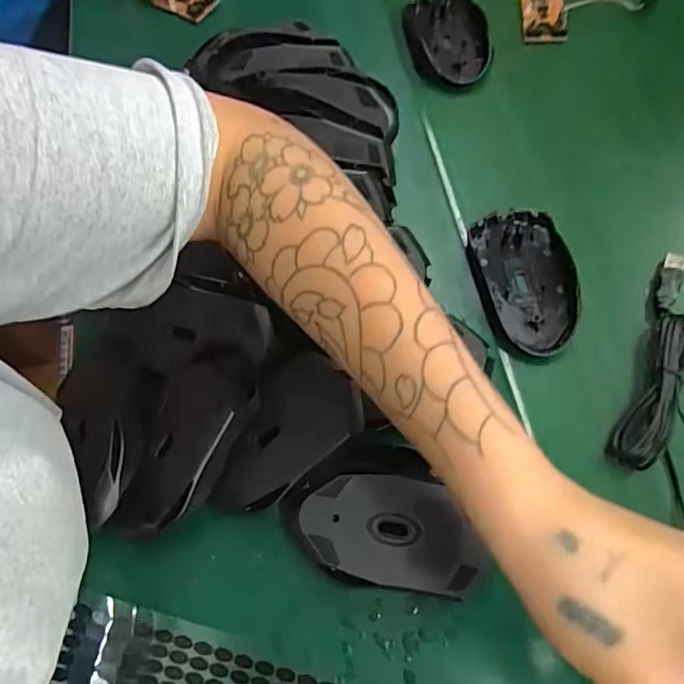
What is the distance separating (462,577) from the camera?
29.4 centimetres

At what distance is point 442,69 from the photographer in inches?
19.76

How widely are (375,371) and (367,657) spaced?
17.1cm

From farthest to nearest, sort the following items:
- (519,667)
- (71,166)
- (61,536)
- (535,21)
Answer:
(535,21) > (519,667) > (61,536) > (71,166)

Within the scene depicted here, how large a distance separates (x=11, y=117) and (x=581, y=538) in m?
0.241

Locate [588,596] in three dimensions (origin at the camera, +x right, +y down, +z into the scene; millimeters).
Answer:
(83, 86, 187)

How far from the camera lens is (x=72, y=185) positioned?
0.687ft

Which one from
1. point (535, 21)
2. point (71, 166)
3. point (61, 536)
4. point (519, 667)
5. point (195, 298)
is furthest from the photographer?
point (535, 21)

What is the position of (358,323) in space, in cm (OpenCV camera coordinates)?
(0.7, -0.7, 24.1)

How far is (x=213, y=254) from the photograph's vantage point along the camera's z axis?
370 millimetres

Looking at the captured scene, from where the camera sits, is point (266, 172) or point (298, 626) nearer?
point (266, 172)

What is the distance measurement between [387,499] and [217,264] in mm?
185

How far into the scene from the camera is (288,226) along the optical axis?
0.251 meters

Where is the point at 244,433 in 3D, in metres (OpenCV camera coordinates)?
(-0.057, 0.053, 0.320)

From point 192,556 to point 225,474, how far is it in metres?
0.055

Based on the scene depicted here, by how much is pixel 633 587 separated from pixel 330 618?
0.577 feet

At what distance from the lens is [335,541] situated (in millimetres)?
305

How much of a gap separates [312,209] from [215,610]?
0.230 m

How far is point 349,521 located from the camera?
1.015 feet

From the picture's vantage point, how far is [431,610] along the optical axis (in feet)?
1.006

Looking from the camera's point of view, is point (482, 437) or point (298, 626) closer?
point (482, 437)

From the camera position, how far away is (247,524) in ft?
1.092

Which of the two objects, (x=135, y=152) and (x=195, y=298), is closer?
(x=135, y=152)
